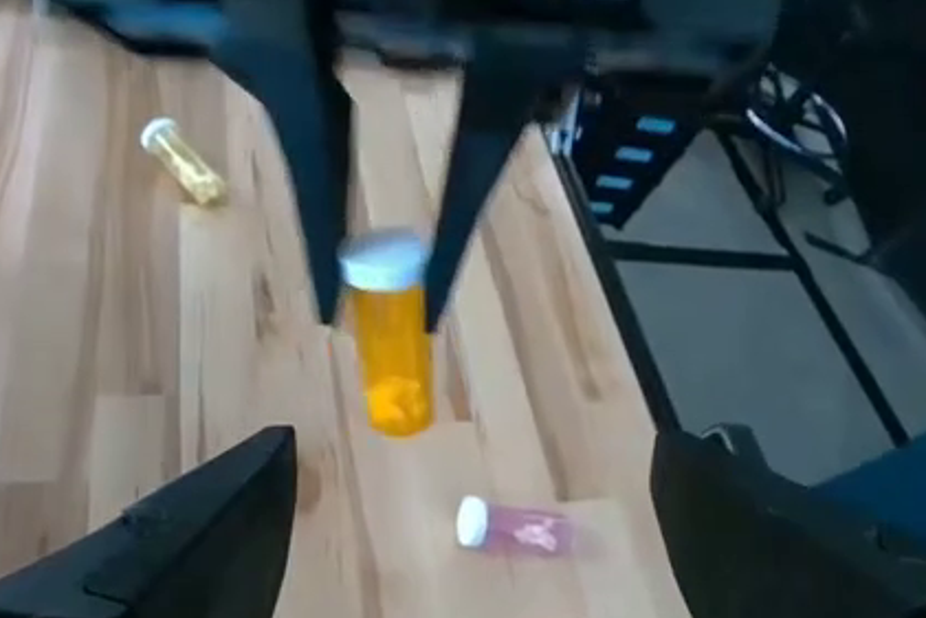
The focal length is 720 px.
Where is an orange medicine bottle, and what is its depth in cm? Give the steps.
Pixel: (383, 256)
Edges: (357, 333), (425, 331)
Size in the image = √((425 − 357)² + (333 − 331)²) = 68 px
Real size ≈ 2.1 cm
Distance = focal length × real size ÷ size in the image = 720 × 2.1 ÷ 68 = 22.2 cm
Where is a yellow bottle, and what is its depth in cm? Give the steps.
Pixel: (163, 144)
Edges: (148, 123), (221, 200)
Size in the image = √((221 − 148)² + (200 − 123)²) = 106 px
Real size ≈ 6.8 cm
Distance = focal length × real size ÷ size in the image = 720 × 6.8 ÷ 106 = 46.2 cm
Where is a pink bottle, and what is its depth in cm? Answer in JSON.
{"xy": [520, 531], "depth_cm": 42.1}
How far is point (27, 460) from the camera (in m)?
0.355
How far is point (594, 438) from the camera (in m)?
0.478
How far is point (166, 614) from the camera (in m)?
0.063
